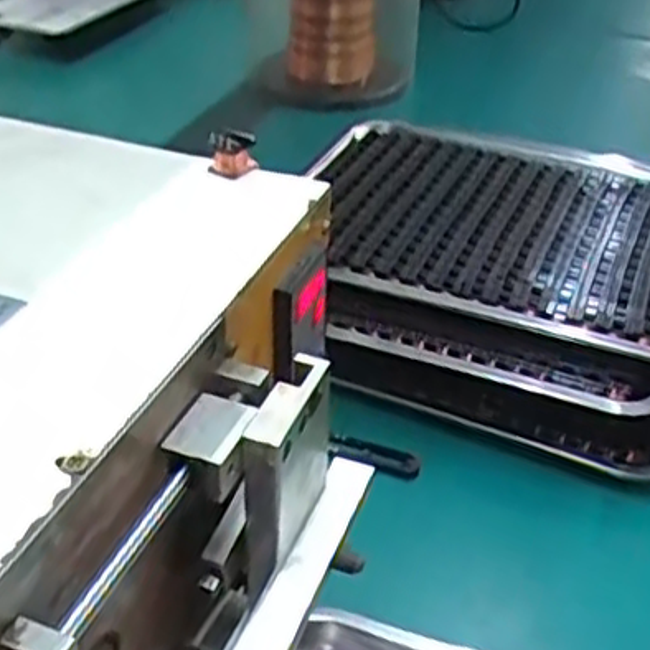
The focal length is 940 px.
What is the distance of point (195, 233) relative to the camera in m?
0.430

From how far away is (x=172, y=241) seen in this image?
427 millimetres

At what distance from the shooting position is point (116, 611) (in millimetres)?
354

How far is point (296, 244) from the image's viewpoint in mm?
438

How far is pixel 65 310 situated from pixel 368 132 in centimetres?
60.0

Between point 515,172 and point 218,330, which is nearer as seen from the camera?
point 218,330

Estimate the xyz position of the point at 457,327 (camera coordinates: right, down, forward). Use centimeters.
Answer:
(9.4, 0.2, 66.5)

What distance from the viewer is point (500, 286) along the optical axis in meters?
0.705

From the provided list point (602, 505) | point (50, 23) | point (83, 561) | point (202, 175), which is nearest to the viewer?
point (83, 561)

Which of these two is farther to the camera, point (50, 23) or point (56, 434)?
point (50, 23)

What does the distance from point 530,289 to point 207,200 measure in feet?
1.052

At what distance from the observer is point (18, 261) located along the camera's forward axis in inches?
15.89

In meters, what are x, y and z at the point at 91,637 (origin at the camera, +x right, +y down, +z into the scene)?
(-0.084, 0.113, 0.344)

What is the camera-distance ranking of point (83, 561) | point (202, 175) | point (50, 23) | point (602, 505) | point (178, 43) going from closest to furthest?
point (83, 561)
point (202, 175)
point (602, 505)
point (50, 23)
point (178, 43)

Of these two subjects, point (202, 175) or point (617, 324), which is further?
point (617, 324)

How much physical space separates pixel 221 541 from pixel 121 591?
0.045m

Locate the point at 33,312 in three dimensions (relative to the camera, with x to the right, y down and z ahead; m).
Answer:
(-0.115, -0.005, 0.374)

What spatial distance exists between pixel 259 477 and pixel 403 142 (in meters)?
0.619

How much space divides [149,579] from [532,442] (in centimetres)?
34.6

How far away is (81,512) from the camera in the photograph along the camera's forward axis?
309 millimetres

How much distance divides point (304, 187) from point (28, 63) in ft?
3.280

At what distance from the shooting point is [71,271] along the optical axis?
1.310 feet

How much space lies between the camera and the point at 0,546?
0.278 metres
